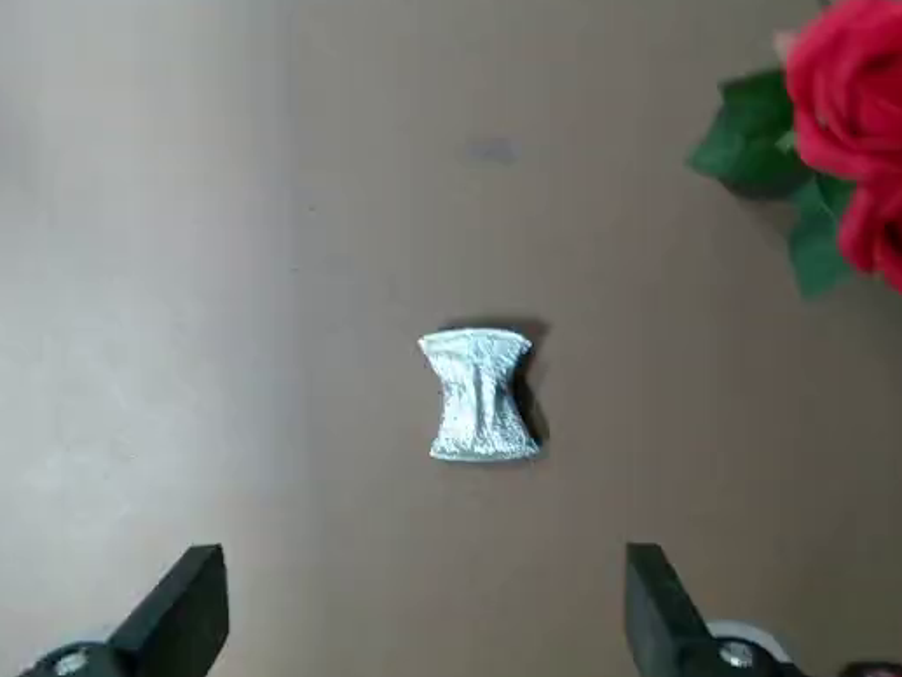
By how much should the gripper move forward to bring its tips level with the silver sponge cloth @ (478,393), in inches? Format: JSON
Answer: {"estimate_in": 16.4}
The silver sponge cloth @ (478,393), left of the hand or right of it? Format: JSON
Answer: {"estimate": "right"}
